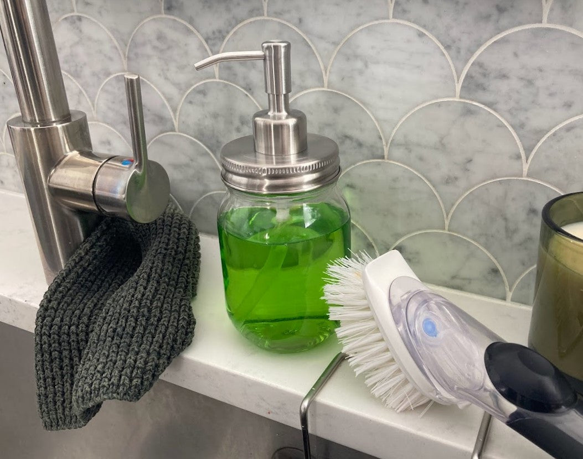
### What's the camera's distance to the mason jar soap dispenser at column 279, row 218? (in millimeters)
514 millimeters

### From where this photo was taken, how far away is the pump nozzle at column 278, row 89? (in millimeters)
494 millimeters

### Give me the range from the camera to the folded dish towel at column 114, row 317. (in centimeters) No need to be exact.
52 centimeters

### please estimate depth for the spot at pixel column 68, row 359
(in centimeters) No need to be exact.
54 centimeters

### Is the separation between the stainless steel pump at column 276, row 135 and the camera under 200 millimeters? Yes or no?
No

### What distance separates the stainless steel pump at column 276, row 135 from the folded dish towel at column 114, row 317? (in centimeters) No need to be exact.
15 centimeters

